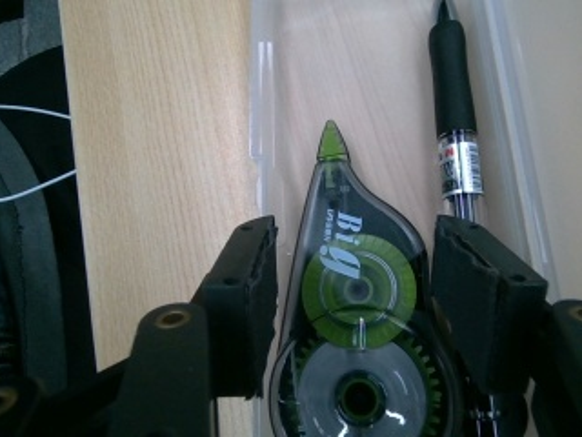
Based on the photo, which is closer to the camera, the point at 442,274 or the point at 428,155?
the point at 442,274

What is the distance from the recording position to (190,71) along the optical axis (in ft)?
0.507

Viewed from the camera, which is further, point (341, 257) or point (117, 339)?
point (117, 339)

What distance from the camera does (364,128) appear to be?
13.2 cm

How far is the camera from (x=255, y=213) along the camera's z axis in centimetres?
13.4

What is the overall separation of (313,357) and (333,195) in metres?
0.037

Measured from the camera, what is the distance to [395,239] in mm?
89

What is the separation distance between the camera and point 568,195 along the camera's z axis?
0.112 meters

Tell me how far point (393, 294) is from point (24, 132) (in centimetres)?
27.9

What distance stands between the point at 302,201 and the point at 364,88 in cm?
4.5

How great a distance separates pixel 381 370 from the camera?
0.270 feet

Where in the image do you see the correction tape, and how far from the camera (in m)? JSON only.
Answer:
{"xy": [350, 301], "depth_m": 0.086}

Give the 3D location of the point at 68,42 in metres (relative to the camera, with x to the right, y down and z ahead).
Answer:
(-0.093, -0.074, 0.172)

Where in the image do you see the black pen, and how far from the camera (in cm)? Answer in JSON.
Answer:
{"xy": [453, 82], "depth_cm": 11.9}

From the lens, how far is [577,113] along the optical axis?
11.6cm

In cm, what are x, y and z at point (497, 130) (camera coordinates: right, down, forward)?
(6.6, -2.8, 12.1)

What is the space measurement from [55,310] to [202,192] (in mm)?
143

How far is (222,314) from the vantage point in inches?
2.76

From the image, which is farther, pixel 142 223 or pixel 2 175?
pixel 2 175
